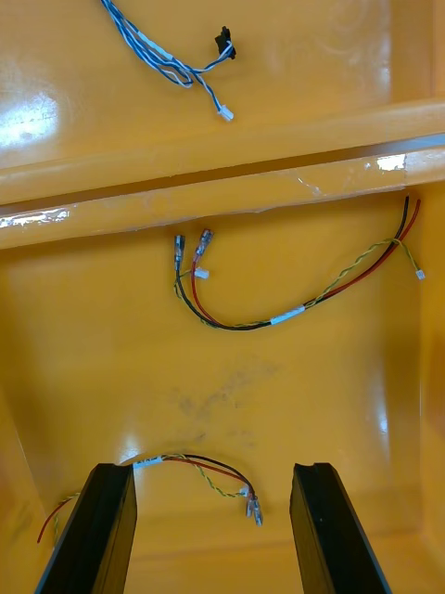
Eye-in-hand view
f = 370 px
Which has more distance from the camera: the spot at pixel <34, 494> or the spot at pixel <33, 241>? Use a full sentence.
Of the pair the spot at pixel <33, 241> and the spot at pixel <34, 494>, the one farther out is the spot at pixel <34, 494>.
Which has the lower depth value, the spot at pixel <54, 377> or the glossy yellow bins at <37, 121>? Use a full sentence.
Of the spot at pixel <54, 377> and the glossy yellow bins at <37, 121>, the one in front from the camera's view is the glossy yellow bins at <37, 121>.
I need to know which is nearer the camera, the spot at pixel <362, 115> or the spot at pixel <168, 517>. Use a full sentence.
In this photo, of the spot at pixel <362, 115> and the spot at pixel <168, 517>, the one closer to the camera is the spot at pixel <362, 115>.
